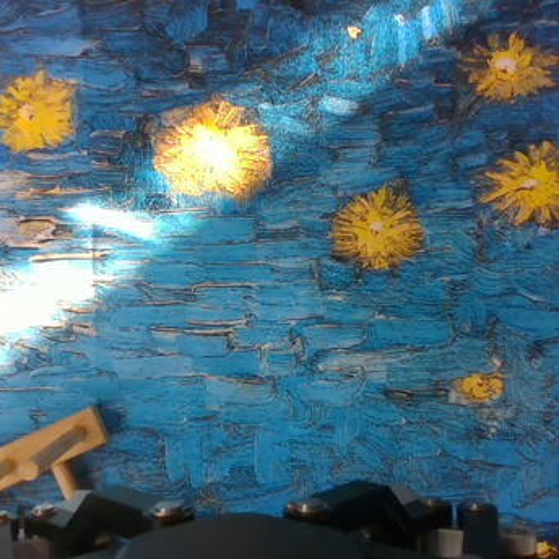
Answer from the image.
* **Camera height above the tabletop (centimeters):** 42.0
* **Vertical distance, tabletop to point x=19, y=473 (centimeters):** 2.0
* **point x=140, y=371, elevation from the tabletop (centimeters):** 0.0
